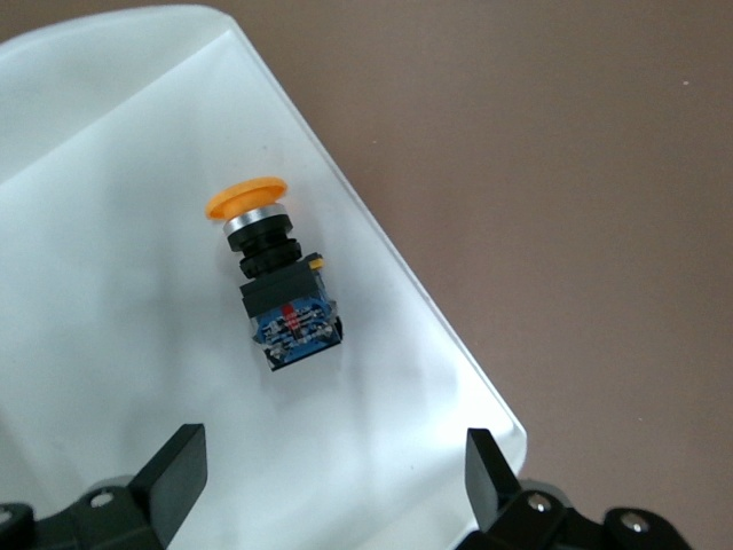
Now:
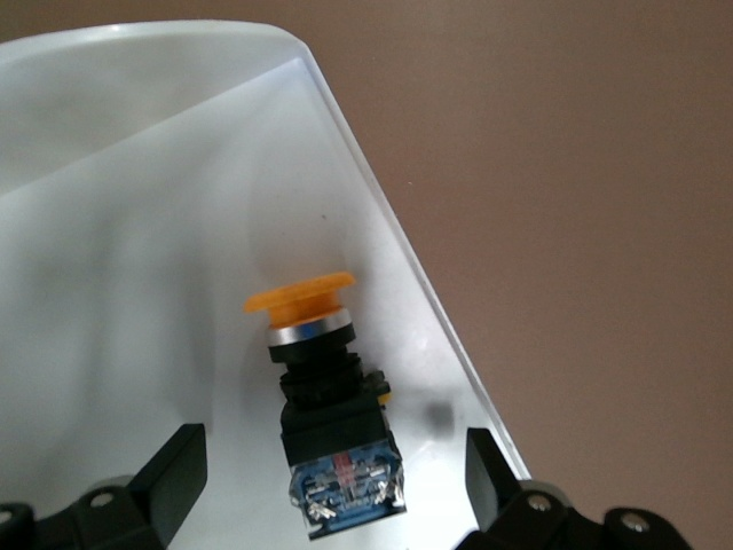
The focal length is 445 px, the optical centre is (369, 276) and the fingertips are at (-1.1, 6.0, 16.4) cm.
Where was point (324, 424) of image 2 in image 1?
[271, 284]
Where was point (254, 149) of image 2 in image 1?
[204, 105]
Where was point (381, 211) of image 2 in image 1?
[307, 137]
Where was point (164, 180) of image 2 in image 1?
[138, 140]
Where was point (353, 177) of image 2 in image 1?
[283, 113]
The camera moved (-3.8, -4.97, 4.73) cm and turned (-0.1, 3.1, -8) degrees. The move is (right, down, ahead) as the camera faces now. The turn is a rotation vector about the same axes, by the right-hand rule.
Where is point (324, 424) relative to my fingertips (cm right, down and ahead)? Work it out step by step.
Match in image 1: (271, 284)
Lens distortion: small
Corrected for the turn = (271, 284) rotated by (0.1, -3.1, 8) degrees = (245, 268)
Disparity in y = 268 − 424 = -156 px
Pixels from centre = 268 − 276 = -8 px
Depth = (focal length × move down − pixels from centre × move ahead) ÷ disparity = (445 × (-4.97) − (-8) × 4.73) ÷ (-156) = (-2211.65 − (-37.84)) ÷ (-156) = -2173.81 ÷ (-156) = 13.9 cm
Right of the camera = (x − centre x) × depth ÷ focal length = (324 − 369) × 13.9 ÷ 445 = -1.4 cm
Down from the camera = (y − centre y) × depth ÷ focal length = (424 − 276) × 13.9 ÷ 445 = 4.6 cm
Offset = (right, down, depth) − fingertips = (-1.4, 4.6, 13.9) − (-1.1, 6.0, 16.4) = (-0.3, -1.4, -2.5) cm
Would the fingertips close on that exact spot? maybe
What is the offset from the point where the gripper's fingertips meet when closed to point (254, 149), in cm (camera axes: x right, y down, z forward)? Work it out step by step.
Match in image 1: (204, 105)
Lens distortion: small
Corrected for the turn = (204, 105) rotated by (0.1, -3.1, 8) degrees = (202, 77)
Disparity in y = 77 − 149 = -72 px
Pixels from centre = 77 − 276 = -199 px
Depth = (focal length × move down − pixels from centre × move ahead) ÷ disparity = (445 × (-4.97) − (-199) × 4.73) ÷ (-72) = (-2211.65 − (-941.27)) ÷ (-72) = -1270.38 ÷ (-72) = 17.6 cm
Right of the camera = (x − centre x) × depth ÷ focal length = (254 − 369) × 17.6 ÷ 445 = -4.5 cm
Down from the camera = (y − centre y) × depth ÷ focal length = (149 − 276) × 17.6 ÷ 445 = -5.0 cm
Offset = (right, down, depth) − fingertips = (-4.5, -5.0, 17.6) − (-1.1, 6.0, 16.4) = (-3.4, -11.0, 1.2) cm
Would the fingertips close on that exact spot? no
